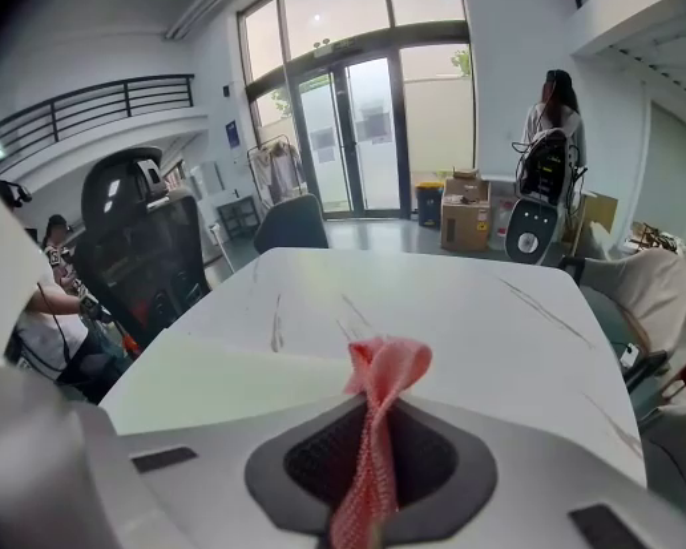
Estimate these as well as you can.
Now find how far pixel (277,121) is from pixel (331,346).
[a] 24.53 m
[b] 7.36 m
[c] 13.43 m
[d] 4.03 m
[d]
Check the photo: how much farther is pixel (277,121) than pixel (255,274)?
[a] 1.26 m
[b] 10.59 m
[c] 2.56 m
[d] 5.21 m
[c]
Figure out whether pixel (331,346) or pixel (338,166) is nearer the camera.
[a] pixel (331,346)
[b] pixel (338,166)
[a]
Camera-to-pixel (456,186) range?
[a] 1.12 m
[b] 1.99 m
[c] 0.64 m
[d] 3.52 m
[b]
